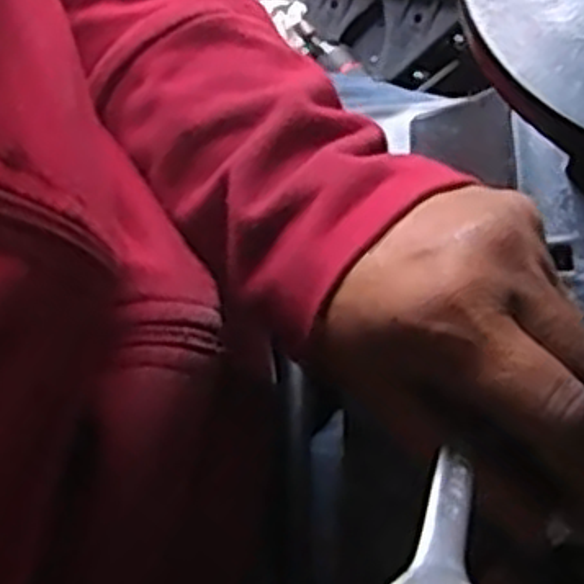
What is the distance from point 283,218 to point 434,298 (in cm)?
5.7

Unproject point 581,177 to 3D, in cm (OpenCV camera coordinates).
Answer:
(10.2, -4.0, 34.3)

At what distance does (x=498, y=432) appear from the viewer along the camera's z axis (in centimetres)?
27.0

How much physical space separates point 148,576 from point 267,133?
0.443 ft

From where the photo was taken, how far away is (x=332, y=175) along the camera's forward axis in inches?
11.66

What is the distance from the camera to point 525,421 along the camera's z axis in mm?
262

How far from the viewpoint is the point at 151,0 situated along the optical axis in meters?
0.344

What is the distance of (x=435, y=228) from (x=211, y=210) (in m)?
0.081

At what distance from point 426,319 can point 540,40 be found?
0.087m

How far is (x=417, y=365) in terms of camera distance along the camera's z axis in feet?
0.899

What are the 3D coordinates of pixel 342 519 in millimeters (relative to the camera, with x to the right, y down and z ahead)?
(20, 82, 381)

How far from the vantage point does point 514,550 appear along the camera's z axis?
0.966 feet

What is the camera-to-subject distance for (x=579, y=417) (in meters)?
0.257

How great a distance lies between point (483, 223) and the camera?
27.0cm

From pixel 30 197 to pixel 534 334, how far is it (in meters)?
0.130

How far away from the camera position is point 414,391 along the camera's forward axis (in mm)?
282

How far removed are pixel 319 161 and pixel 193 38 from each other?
70 mm

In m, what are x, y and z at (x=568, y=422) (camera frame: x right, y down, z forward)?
(0.071, 0.033, 0.257)
